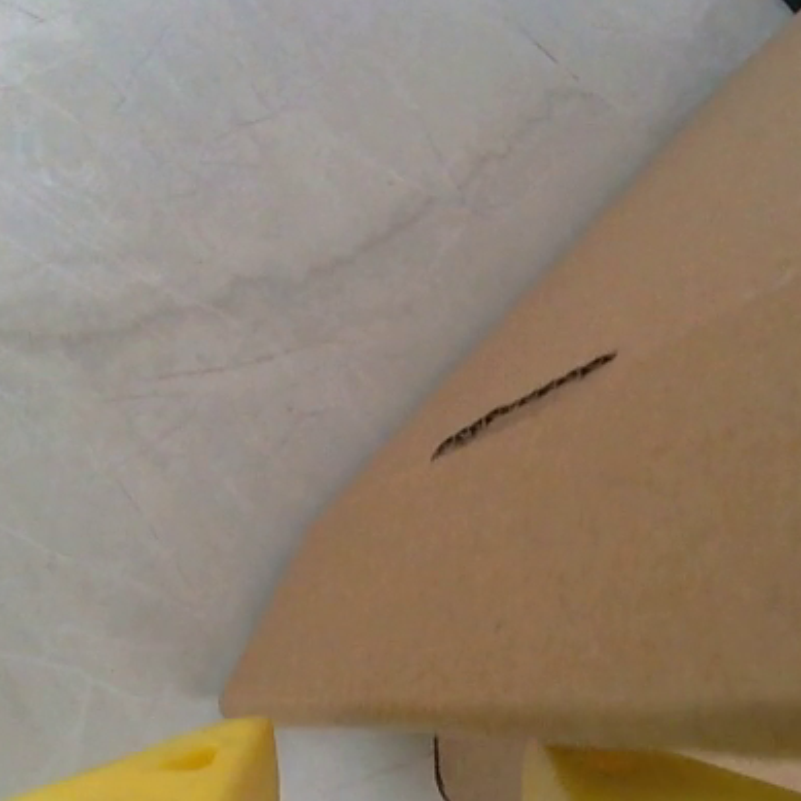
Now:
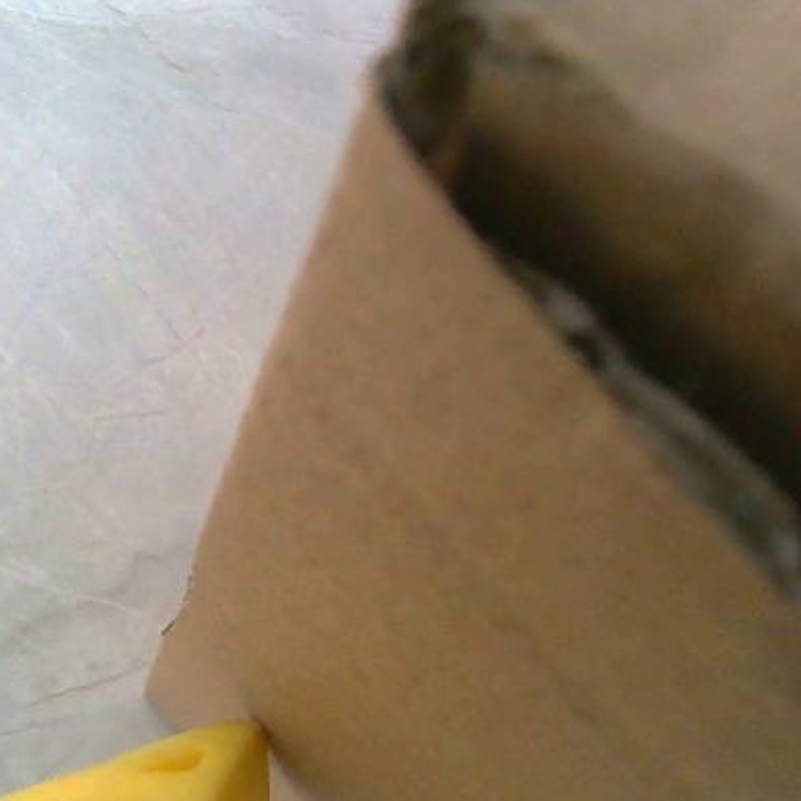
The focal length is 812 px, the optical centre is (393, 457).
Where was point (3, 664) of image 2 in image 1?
[130, 342]
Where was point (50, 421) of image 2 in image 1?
[165, 156]
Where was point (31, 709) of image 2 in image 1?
[153, 382]
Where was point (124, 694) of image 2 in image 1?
[226, 384]
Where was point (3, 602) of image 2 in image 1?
[129, 294]
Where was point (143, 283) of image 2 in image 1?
[239, 56]
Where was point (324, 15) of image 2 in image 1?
out of view
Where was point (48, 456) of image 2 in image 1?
[164, 184]
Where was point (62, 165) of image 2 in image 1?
out of view
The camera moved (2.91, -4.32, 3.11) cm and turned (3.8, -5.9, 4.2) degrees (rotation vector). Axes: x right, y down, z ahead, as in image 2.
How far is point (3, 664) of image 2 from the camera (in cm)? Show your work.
Match in image 1: (130, 342)
Lens distortion: small
Without the rotation = (130, 342) rotated by (-3.8, 5.9, -4.2) degrees = (216, 415)
Shift in y = 415 - 664 = -249 px
Pixels from centre = 415 - 457 = -42 px
Depth = (focal length · move down - pixels from centre · move ahead) / shift = (812 · (-4.32) - (-42) · 3.11) / (-249) = (-3507.84 - (-130.62)) / (-249) = -3377.22 / (-249) = 13.6 cm
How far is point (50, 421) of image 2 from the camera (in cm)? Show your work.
Match in image 1: (165, 156)
Lens distortion: small
Without the rotation = (165, 156) rotated by (-3.8, 5.9, -4.2) degrees = (238, 236)
Shift in x = 238 - 50 = 188 px
Pixels from centre = 238 - 393 = -155 px
Depth = (focal length · move right - pixels from centre · move ahead) / shift = (812 · 2.91 - (-155) · 3.11) / 188 = (2362.92 - (-482.05)) / 188 = 2844.97 / 188 = 15.1 cm
